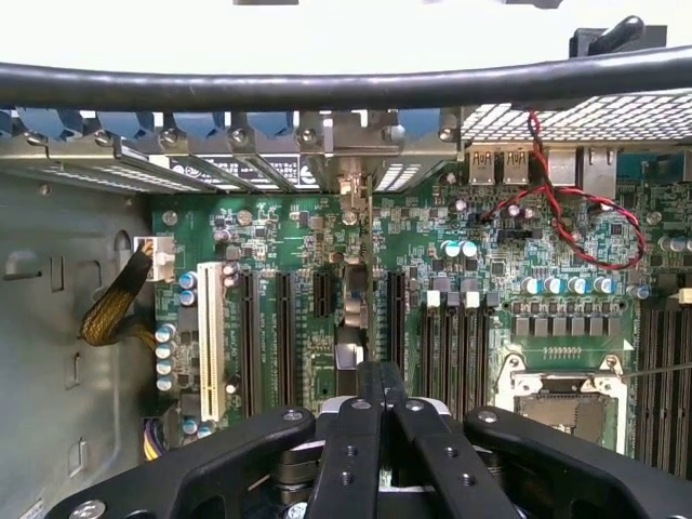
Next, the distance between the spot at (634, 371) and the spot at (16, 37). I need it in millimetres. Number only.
297

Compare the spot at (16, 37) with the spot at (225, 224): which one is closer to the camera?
spot at (16, 37)

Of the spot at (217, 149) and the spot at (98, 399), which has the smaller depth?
spot at (217, 149)

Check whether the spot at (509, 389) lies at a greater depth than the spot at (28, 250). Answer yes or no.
Yes.

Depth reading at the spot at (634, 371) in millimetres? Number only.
240

